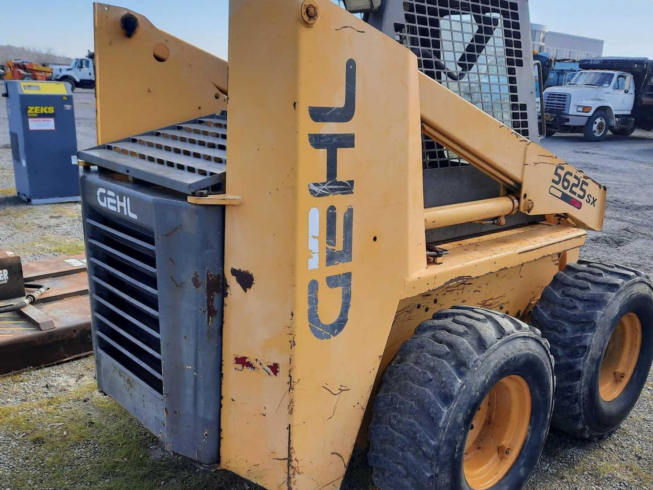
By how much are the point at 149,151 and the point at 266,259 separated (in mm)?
938

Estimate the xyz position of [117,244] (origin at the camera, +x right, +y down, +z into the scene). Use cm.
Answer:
(-94, 0, 287)

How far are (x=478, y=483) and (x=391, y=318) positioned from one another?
0.94m

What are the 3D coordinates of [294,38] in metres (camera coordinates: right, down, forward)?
(-0.10, -0.66, 2.03)

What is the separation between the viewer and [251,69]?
2.15 m

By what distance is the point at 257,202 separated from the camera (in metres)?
2.20

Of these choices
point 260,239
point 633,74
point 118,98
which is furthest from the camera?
point 633,74

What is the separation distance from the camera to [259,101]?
215cm

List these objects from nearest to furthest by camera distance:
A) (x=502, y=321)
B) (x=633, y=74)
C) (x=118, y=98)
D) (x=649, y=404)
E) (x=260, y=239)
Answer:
(x=260, y=239) < (x=502, y=321) < (x=118, y=98) < (x=649, y=404) < (x=633, y=74)

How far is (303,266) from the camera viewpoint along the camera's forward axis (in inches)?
85.5

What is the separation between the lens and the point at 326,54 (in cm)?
211

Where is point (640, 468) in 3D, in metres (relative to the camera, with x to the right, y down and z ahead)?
(1.74, 1.24, 3.33)

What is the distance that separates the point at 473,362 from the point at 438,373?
146mm

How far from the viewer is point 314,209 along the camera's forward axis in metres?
2.16

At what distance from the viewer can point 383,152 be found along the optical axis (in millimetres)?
2356

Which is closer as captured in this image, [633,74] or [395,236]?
[395,236]

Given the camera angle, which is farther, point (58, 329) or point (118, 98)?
point (58, 329)

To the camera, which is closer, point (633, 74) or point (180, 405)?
point (180, 405)

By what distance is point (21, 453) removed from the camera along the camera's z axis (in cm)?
345

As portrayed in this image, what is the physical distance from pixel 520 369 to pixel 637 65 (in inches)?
893

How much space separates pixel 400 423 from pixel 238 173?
113cm

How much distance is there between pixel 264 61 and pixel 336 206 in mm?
548

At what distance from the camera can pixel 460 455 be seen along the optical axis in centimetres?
241
